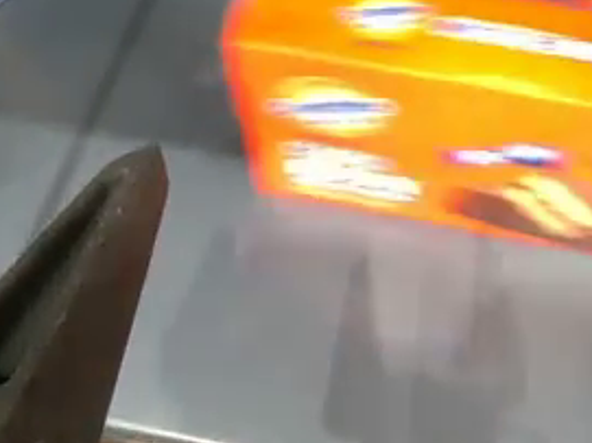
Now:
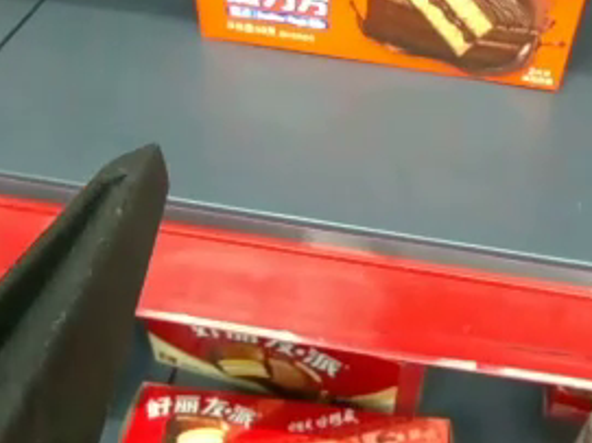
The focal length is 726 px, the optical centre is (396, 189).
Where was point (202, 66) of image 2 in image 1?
[267, 238]
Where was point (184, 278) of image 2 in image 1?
out of view
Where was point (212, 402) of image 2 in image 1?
hidden
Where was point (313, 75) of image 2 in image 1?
[390, 249]
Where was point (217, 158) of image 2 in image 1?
[293, 384]
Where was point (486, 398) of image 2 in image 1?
hidden
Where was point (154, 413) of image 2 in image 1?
hidden
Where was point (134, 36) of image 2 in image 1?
[189, 190]
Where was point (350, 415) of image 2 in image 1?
hidden
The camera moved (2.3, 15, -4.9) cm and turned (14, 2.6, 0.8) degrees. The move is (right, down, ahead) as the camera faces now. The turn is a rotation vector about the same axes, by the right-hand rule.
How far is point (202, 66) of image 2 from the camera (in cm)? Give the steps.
Same point in image 1: (267, 238)
Lens distortion: small
With the camera's turn undone = (267, 238) rotated by (-14, -2.6, -0.8) degrees = (227, 427)
Shift in y = 427 - 66 = 361 px
Pixels from centre = 427 - 189 = 238 px
Depth = (focal length × move down - pixels from centre × move ahead) / shift = (726 × 15 - 238 × (-4.9)) / 361 = (10890 - (-1166.2)) / 361 = 12056.2 / 361 = 33.4 cm
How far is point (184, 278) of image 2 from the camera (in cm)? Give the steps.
Same point in image 1: out of view, so can't triangulate
Depth by eye ≈ 27.7 cm
